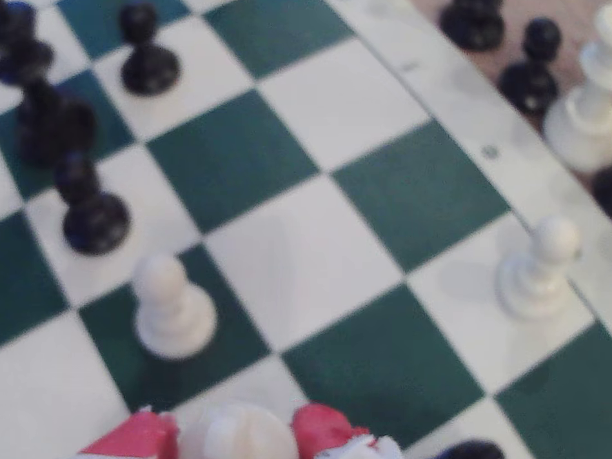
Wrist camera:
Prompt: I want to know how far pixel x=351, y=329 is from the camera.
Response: 165 millimetres

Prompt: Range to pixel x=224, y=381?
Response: 160 millimetres

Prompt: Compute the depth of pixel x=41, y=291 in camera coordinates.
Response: 171 millimetres

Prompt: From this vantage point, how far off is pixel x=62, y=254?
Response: 176 millimetres

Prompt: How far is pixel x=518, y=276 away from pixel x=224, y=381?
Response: 66 millimetres

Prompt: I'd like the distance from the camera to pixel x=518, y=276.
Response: 163 millimetres

